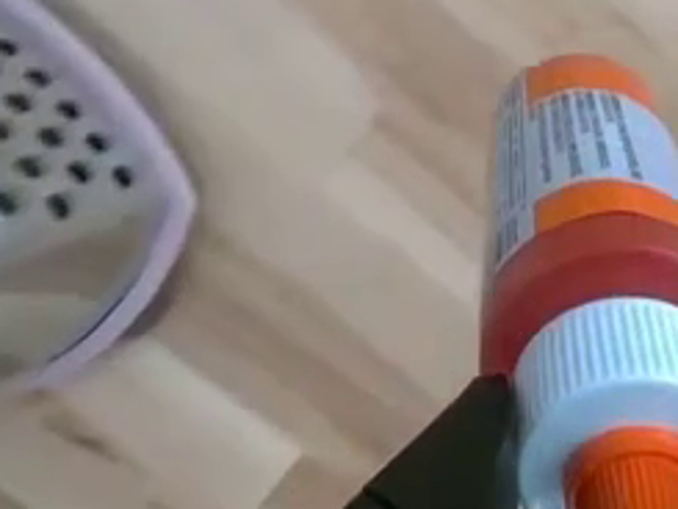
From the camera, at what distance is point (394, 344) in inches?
13.48

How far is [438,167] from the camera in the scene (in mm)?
321

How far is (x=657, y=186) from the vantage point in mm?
115

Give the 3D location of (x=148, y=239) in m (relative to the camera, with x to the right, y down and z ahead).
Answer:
(-0.061, -0.005, 0.323)

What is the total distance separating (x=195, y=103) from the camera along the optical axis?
0.34 metres

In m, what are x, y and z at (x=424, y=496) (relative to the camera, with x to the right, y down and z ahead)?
(0.007, 0.020, 0.073)

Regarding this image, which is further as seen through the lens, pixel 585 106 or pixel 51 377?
pixel 51 377

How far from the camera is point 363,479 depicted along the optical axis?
0.36 m

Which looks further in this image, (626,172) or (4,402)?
(4,402)

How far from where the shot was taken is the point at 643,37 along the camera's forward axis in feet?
0.96

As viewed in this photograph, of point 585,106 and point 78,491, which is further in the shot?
point 78,491

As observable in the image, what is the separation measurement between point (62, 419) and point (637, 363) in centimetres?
32.8

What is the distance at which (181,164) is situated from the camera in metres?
0.34

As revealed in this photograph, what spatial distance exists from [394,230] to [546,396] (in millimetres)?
241

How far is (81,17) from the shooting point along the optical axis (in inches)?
13.35

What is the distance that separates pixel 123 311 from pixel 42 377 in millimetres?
43

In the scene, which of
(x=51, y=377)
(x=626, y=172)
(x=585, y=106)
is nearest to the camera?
(x=626, y=172)

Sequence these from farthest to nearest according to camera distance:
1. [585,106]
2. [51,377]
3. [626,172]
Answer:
[51,377], [585,106], [626,172]

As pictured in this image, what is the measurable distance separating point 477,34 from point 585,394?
0.24 metres

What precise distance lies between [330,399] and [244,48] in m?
0.13

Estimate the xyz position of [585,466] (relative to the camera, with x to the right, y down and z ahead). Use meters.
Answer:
(0.025, 0.021, 0.087)

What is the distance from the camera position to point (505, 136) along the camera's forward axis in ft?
0.48
